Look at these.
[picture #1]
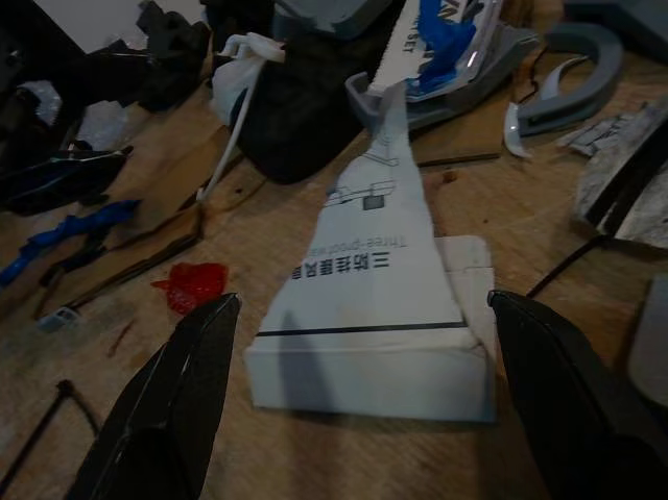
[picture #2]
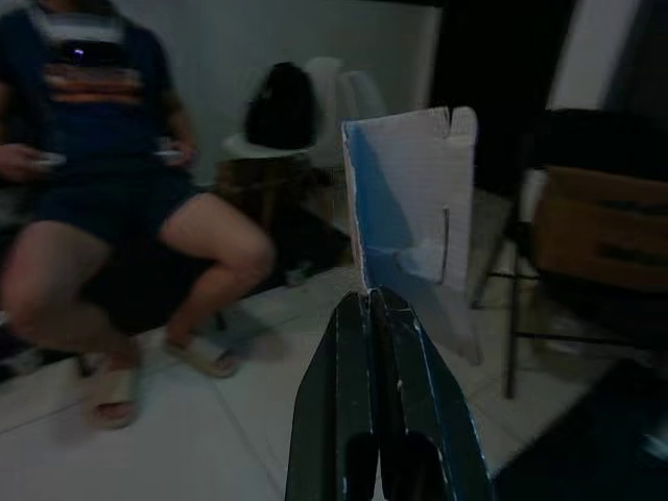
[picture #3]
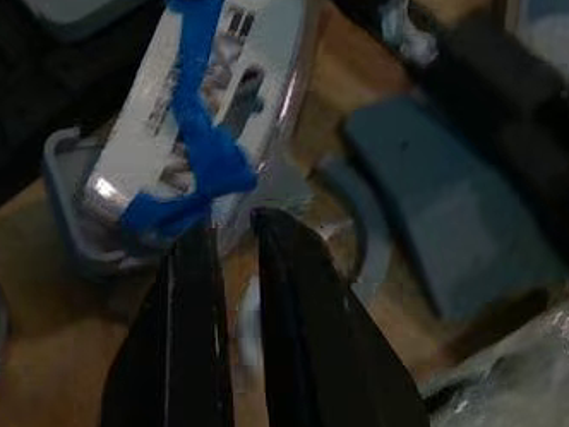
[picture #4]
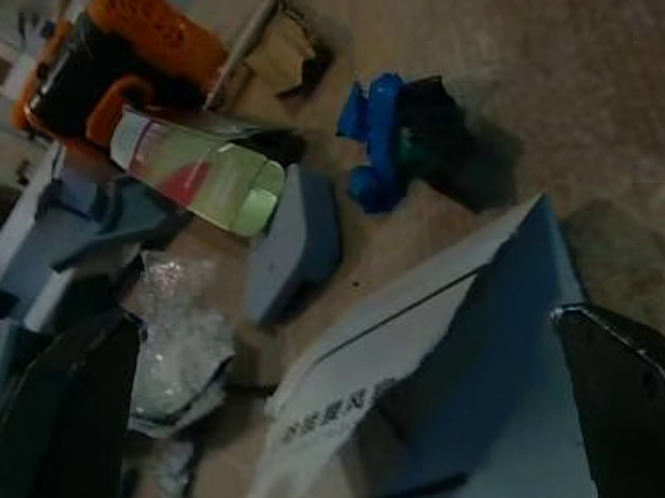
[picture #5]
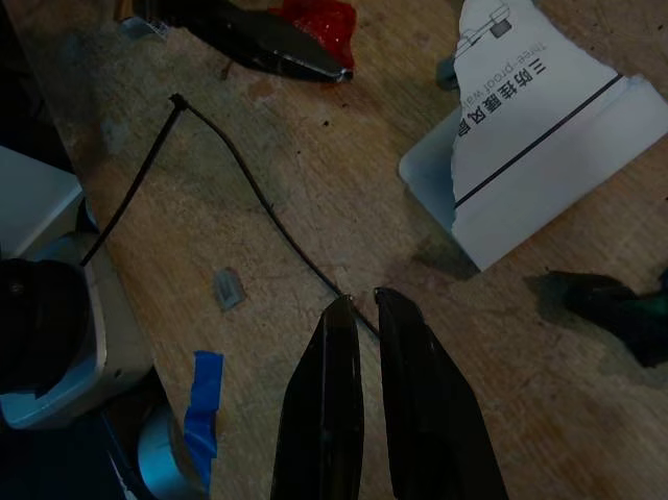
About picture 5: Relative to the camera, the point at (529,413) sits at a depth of 0.152 m.
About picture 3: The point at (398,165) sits 0.244 m from the camera.
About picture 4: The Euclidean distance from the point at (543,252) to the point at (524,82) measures 0.052 m.
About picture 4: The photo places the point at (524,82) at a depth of 0.176 m.
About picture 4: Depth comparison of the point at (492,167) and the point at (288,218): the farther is the point at (288,218).
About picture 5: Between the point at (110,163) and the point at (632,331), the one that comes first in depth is the point at (632,331).
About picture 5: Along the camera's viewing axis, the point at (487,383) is 0.159 m out.
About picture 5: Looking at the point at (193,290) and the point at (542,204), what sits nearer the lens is the point at (542,204).
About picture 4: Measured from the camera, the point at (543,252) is 0.145 m away.
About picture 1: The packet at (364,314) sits 0.138 m from the camera.
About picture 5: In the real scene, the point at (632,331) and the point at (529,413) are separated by 0.044 m, point to point.
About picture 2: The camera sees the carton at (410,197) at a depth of 0.131 m.
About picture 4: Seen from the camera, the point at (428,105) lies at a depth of 0.189 m.
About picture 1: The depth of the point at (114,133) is 0.504 m.
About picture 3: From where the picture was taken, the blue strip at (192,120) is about 0.220 m away.
